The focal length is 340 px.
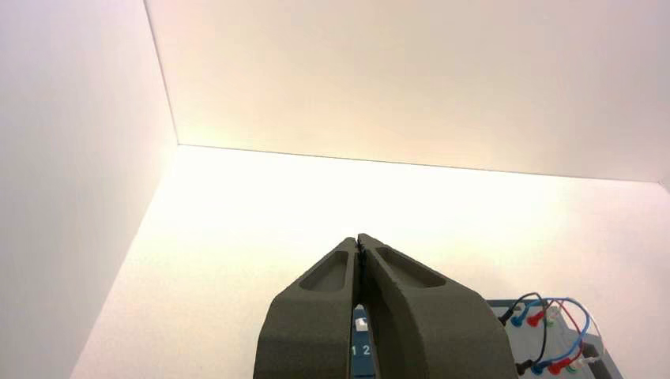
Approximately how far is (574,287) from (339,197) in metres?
0.438

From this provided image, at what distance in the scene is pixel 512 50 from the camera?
57.7cm

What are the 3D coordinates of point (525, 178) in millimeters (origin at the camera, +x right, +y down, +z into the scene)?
(430, -25, 766)

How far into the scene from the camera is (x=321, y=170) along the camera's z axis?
69.9cm

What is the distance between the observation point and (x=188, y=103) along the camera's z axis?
0.635 meters

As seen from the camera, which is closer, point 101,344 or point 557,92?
point 101,344

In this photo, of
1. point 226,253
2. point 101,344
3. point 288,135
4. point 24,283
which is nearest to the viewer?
point 24,283

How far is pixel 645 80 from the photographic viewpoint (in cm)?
62.3

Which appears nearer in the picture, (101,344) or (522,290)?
(101,344)

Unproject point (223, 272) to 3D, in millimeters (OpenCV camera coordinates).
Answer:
(-159, 119, 494)

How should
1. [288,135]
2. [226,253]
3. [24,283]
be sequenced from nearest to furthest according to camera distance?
1. [24,283]
2. [226,253]
3. [288,135]

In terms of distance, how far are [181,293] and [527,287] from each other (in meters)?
0.544

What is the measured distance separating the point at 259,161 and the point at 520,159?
0.564m

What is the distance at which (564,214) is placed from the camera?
70.3 centimetres

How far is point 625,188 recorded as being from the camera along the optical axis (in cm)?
78.6

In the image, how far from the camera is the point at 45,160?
0.334 meters

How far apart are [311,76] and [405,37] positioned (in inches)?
6.74

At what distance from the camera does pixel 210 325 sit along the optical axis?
1.432ft

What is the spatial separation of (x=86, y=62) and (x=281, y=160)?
37.5 centimetres

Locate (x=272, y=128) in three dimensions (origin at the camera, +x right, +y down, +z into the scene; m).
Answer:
(-0.121, -0.122, 0.679)

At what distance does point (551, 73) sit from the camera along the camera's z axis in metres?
0.607

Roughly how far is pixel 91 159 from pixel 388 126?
492mm

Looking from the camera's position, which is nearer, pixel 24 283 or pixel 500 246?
pixel 24 283
